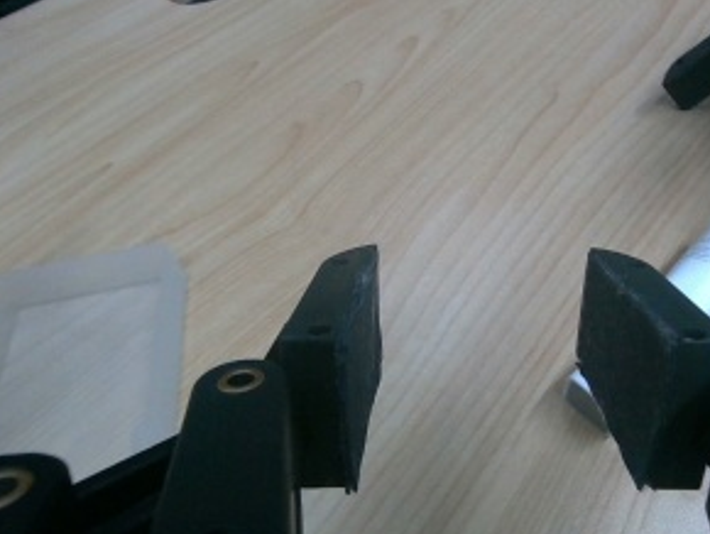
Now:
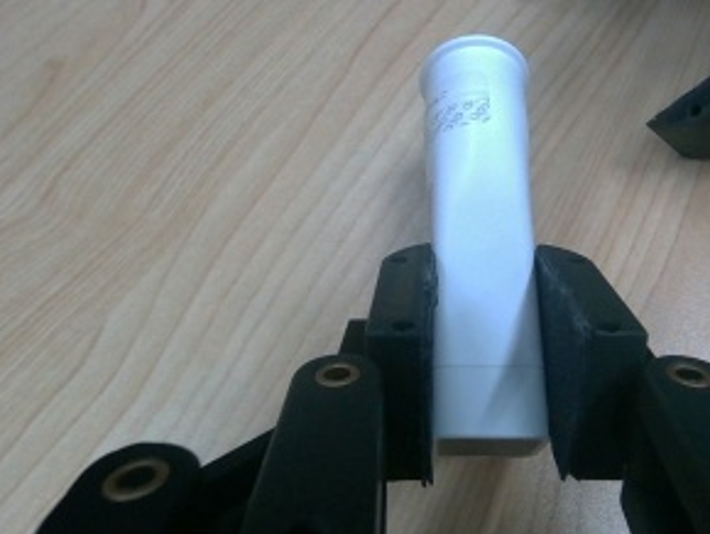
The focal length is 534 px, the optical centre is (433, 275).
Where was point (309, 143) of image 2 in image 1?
[487, 199]
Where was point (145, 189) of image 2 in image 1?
[371, 218]
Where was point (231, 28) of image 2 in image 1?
[425, 113]
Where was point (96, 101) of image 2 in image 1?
[331, 154]
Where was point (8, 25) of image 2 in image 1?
[264, 95]
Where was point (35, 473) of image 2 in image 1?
hidden
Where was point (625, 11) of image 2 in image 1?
out of view
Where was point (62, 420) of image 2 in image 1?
hidden
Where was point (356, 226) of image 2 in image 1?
[522, 259]
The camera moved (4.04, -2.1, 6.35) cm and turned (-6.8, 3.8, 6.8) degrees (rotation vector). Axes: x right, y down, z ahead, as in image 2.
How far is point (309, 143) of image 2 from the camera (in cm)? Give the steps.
Match in image 1: (487, 199)
Lens distortion: small
Without the rotation = (487, 199) rotated by (6.8, -3.8, -6.8) degrees = (439, 130)
Disparity in x = 439 - 309 = 130 px
Pixels from centre = 439 - 433 = 6 px
Depth = (focal length × move right - pixels from centre × move ahead) / disparity = (534 × 4.04 - 6 × 6.35) / 130 = (2157.36 - 38.1) / 130 = 2119.26 / 130 = 16.3 cm
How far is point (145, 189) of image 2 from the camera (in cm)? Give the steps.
Match in image 1: (371, 218)
Lens distortion: small
Without the rotation = (371, 218) rotated by (6.8, -3.8, -6.8) degrees = (323, 162)
Disparity in x = 323 - 145 = 178 px
Pixels from centre = 323 - 433 = -110 px
Depth = (focal length × move right - pixels from centre × move ahead) / disparity = (534 × 4.04 - (-110) × 6.35) / 178 = (2157.36 - (-698.5)) / 178 = 2855.86 / 178 = 16.0 cm
